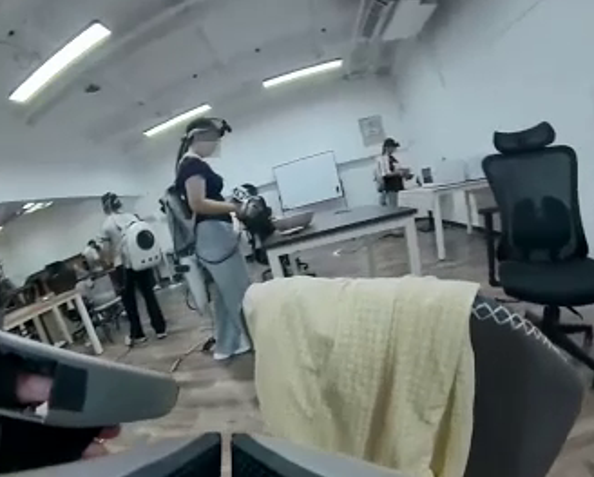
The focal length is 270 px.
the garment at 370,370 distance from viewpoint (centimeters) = 18.4
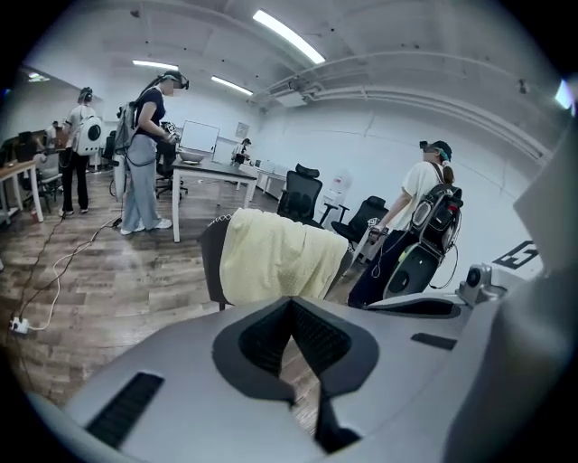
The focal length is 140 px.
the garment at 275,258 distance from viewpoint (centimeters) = 22.5
